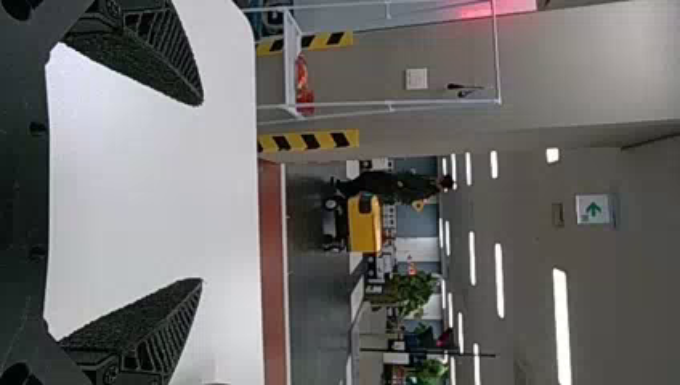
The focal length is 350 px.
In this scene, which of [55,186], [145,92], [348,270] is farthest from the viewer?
[348,270]

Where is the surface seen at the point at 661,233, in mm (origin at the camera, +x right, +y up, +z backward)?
(2126, -280, -2275)

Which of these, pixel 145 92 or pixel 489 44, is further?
pixel 489 44

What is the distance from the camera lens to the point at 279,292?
2.929 m

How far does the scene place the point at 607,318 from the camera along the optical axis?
9.525 feet

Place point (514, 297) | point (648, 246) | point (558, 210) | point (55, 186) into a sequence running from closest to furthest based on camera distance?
point (55, 186)
point (648, 246)
point (558, 210)
point (514, 297)

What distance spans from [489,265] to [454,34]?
5.585 metres

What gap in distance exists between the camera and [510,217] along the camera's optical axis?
5330 millimetres

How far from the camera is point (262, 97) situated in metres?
2.242

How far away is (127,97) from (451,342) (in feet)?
30.893

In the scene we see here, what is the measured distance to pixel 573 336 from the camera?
3.480 metres

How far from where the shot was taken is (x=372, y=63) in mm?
2135

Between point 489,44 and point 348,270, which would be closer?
point 489,44

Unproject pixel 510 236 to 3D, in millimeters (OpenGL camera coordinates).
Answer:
(2648, -707, -5367)

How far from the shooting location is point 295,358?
3.269 metres

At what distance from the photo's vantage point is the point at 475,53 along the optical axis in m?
2.025

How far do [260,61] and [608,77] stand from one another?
2030 millimetres

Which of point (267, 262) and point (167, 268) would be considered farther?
point (267, 262)

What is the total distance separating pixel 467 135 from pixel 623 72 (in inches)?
33.89

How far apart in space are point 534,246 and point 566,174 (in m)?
1.278

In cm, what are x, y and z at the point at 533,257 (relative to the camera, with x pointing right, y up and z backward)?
(252.6, -86.9, -451.5)

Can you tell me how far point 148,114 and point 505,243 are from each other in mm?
6082

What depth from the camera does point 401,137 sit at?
208.9 centimetres
